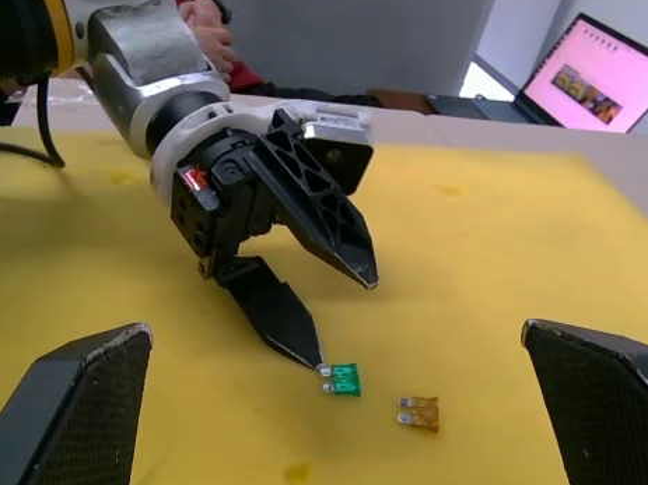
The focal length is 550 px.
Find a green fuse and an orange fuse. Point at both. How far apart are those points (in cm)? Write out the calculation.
Green fuse: pixel (342, 378), depth ≈ 25.9 cm
Orange fuse: pixel (419, 413), depth ≈ 25.2 cm
Gap in the image plane ≈ 3.8 cm
Depth gap = 25.9 - 25.2 = 0.7 cm
Straight-line distance = √(gap in the image plane² + depth gap²) = √(3.8² + 0.7²) = 3.9 cm
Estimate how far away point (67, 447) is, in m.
0.066
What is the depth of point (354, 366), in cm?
26.4
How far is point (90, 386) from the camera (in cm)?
7.4
